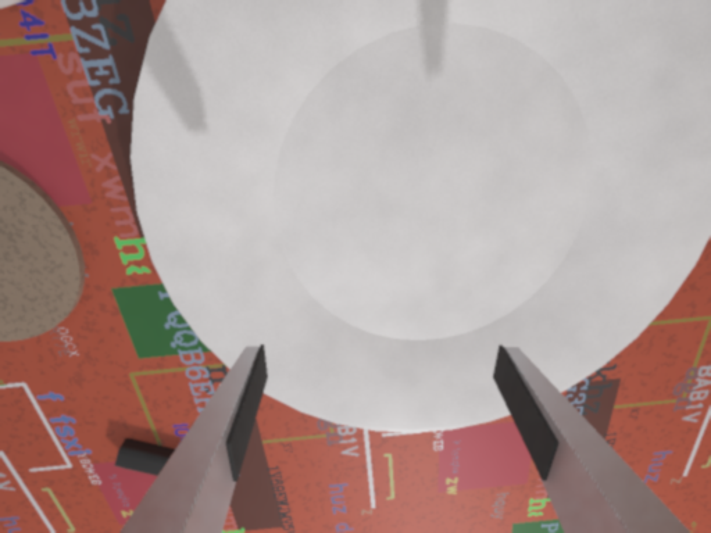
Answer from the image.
Is my end effector aligned on the plate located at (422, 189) inside 2 cm? Yes or no? no
Estimate the distance from the fingertips to the USB stick. 16.8 cm
distance from fingertips to pixel (49, 164)? 15.6 cm
Distance, please: fingertips to pixel (699, 350). 20.1 cm
